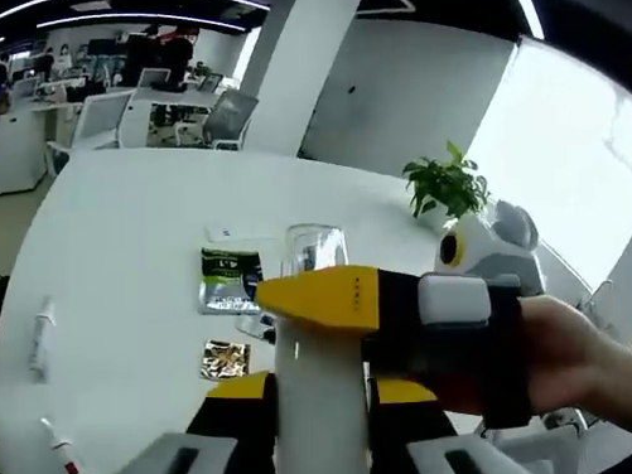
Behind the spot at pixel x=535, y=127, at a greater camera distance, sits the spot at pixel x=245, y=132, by 1.08 metres.
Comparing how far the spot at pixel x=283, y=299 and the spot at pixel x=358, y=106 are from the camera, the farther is the spot at pixel x=358, y=106.
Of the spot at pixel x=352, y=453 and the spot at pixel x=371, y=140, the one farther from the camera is the spot at pixel x=371, y=140.
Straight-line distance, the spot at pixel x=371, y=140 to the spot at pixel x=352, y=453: 3.23 metres.
